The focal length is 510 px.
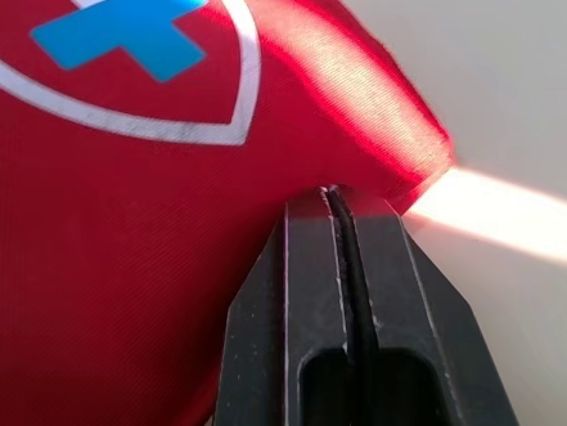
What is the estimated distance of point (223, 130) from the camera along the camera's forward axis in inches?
3.93

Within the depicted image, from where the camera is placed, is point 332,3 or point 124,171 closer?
point 124,171

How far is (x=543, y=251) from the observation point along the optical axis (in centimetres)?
11.1

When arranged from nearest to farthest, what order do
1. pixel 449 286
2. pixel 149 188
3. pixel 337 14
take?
1. pixel 449 286
2. pixel 149 188
3. pixel 337 14

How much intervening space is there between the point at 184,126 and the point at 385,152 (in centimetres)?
4.5

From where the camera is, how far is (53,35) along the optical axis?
0.104 m

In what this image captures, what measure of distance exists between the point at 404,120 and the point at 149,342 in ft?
0.244

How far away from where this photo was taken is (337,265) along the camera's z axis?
0.068m

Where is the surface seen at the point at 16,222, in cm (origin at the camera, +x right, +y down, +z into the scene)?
(-4.7, 0.2, 8.5)

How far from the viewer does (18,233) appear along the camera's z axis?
84 millimetres

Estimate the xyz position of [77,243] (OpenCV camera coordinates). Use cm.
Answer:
(-3.5, 0.5, 8.4)

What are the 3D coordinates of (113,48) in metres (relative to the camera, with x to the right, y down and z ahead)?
(-0.037, -0.036, 0.105)

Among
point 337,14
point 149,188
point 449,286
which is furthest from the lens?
point 337,14

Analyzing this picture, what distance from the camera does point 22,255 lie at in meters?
0.083

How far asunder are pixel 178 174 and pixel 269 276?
36 millimetres

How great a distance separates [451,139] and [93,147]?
0.083 meters

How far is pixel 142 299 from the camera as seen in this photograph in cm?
8.2

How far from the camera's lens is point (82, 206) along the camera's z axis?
0.088m

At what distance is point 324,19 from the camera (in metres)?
0.123

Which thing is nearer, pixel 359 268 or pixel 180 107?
pixel 359 268

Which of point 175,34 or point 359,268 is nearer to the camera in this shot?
point 359,268

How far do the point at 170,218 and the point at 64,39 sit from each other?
1.93 inches

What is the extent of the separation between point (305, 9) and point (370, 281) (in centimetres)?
8.4
